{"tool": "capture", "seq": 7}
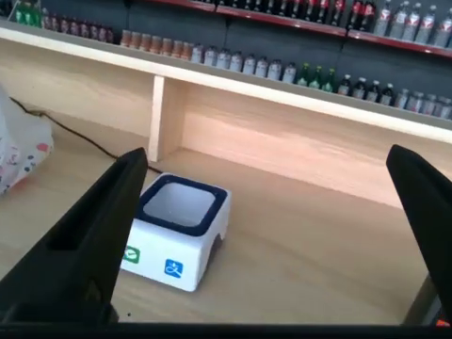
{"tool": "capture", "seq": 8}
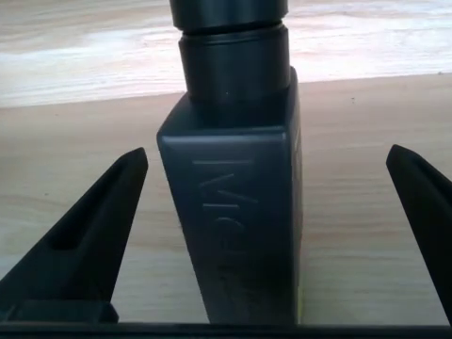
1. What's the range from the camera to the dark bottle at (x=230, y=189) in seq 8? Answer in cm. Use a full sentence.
The dark bottle at (x=230, y=189) in seq 8 lies at roughly 8.6 cm from the camera.
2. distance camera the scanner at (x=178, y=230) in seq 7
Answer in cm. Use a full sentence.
The z-distance from the camera to the scanner at (x=178, y=230) in seq 7 is 31.3 cm.
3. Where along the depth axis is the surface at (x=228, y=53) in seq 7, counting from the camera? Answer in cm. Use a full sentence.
The surface at (x=228, y=53) in seq 7 sits 203.3 cm from the camera.
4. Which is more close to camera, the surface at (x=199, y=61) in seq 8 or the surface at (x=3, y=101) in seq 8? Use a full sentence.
Between the surface at (x=199, y=61) in seq 8 and the surface at (x=3, y=101) in seq 8, the lens is nearest to the surface at (x=199, y=61) in seq 8.
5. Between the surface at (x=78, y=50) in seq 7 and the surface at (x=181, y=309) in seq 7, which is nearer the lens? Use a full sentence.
Of the surface at (x=181, y=309) in seq 7 and the surface at (x=78, y=50) in seq 7, the one in front from the camera's view is the surface at (x=181, y=309) in seq 7.
